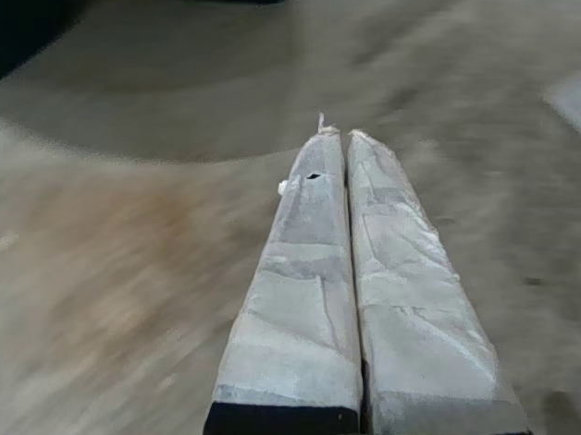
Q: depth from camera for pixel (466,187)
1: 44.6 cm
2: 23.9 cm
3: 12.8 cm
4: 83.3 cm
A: 4
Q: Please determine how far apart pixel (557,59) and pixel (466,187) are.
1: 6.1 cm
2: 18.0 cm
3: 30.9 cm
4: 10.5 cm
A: 3
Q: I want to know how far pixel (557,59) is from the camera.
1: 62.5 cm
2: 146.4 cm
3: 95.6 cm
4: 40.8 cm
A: 3
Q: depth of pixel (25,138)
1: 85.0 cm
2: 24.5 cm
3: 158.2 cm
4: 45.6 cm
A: 1
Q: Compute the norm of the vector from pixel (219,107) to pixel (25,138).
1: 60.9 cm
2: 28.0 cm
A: 2
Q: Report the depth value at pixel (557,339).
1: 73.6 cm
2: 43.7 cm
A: 1
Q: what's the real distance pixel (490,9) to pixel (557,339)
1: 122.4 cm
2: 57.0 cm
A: 2
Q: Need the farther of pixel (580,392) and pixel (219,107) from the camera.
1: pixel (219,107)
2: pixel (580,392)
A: 1
